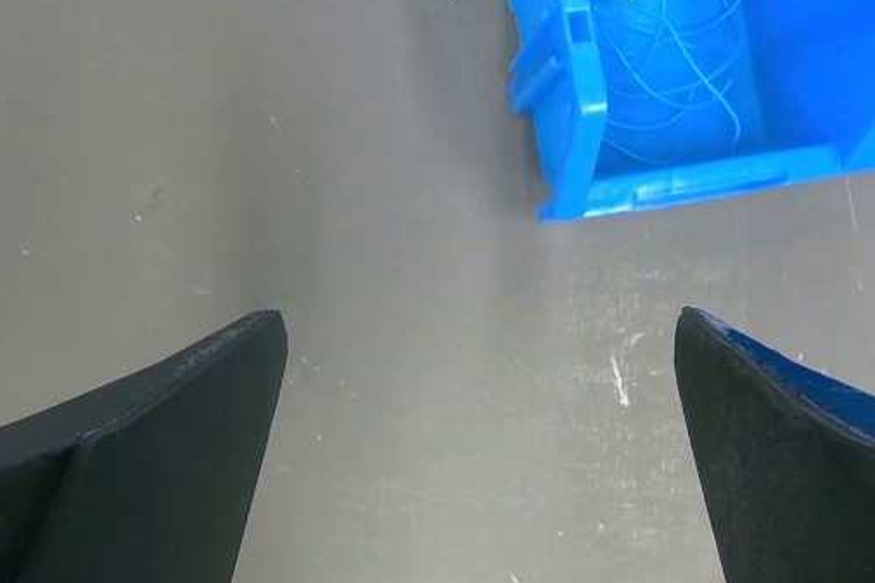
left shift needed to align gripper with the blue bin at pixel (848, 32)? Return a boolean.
False
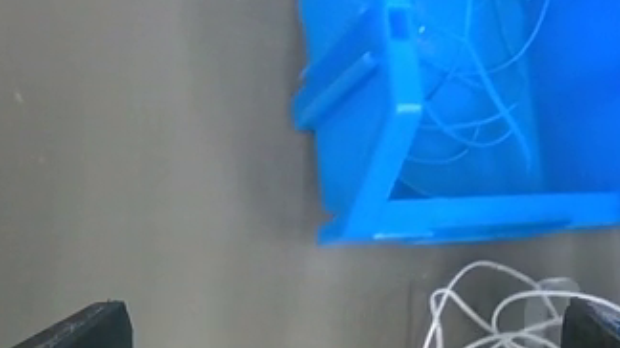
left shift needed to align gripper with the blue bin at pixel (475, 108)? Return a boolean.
False
